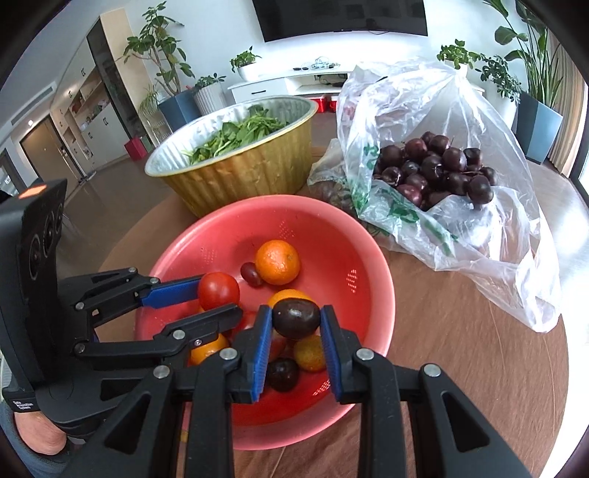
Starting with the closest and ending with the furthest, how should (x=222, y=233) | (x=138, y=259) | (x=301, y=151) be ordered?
(x=222, y=233) < (x=301, y=151) < (x=138, y=259)

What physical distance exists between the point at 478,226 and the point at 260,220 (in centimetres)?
20.6

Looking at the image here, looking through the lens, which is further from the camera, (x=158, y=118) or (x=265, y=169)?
(x=158, y=118)

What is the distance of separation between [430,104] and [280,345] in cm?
27.4

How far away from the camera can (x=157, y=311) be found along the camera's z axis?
0.526ft

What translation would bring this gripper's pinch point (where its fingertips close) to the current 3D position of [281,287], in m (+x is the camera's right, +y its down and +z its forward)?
(-0.014, -0.007, 0.074)

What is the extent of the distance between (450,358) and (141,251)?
40.1 centimetres

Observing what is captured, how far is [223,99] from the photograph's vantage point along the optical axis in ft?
5.529

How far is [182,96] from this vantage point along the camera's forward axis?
160.2cm

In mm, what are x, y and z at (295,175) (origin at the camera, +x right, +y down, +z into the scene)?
(0, -96, 259)

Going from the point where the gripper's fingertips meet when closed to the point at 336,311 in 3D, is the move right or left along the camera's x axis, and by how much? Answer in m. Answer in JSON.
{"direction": "right", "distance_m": 0.031}

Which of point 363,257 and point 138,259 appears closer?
point 363,257

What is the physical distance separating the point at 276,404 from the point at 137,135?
134.08 inches

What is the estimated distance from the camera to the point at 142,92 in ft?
5.452

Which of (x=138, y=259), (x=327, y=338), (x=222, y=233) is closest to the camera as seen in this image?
(x=327, y=338)

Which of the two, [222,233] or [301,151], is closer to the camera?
[222,233]

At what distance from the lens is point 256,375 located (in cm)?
7.4

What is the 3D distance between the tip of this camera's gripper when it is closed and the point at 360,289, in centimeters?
4.8

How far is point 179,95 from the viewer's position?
1572mm

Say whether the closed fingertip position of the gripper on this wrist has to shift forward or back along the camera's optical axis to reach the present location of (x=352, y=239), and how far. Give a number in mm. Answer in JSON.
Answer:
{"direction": "forward", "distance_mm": 25}

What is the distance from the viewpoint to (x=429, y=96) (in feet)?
0.524

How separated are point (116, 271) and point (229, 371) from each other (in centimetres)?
13.9

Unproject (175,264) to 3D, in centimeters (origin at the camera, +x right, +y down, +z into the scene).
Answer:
(-11.1, 0.8, 18.5)

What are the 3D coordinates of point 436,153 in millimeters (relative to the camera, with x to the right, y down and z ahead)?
(163, -118, 205)

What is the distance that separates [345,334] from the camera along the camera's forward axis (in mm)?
95

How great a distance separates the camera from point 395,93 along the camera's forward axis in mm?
168

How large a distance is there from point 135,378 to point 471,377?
8.80 inches
